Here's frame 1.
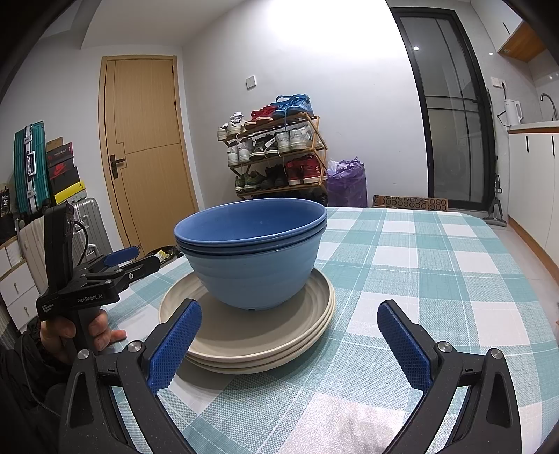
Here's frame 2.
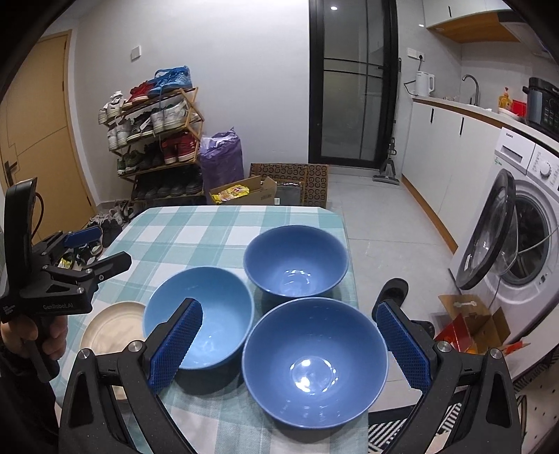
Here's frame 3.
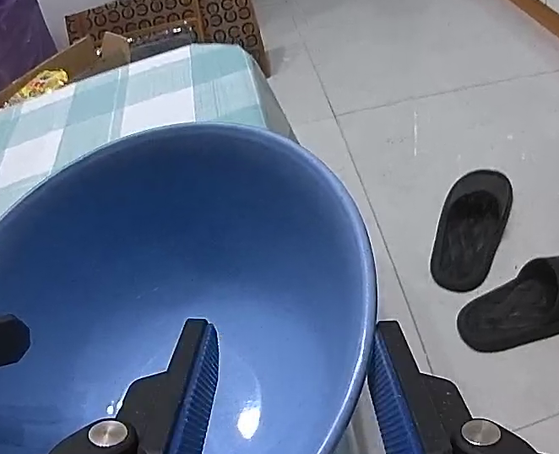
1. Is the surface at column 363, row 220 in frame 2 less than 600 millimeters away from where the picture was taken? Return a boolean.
false
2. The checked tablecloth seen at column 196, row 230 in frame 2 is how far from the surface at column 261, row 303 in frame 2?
About 301 millimeters, straight-line.
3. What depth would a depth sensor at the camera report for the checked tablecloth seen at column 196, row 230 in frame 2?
That's 545 millimeters.
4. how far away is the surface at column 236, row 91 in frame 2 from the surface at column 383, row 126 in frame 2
Around 1325 millimeters.
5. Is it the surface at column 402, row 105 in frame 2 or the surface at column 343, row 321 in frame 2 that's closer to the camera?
The surface at column 343, row 321 in frame 2 is in front.
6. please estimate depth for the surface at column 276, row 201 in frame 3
The surface at column 276, row 201 in frame 3 sits about 182 millimeters away.
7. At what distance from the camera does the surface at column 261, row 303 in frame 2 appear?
That's 373 millimeters.
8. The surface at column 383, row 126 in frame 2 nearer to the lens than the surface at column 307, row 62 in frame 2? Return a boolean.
false
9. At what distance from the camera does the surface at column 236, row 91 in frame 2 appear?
Close to 1006 millimeters.
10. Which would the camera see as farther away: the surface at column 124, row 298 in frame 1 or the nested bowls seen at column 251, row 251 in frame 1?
The more distant is the surface at column 124, row 298 in frame 1.
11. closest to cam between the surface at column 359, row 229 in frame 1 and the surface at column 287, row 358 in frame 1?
The surface at column 287, row 358 in frame 1 is the nearer one.
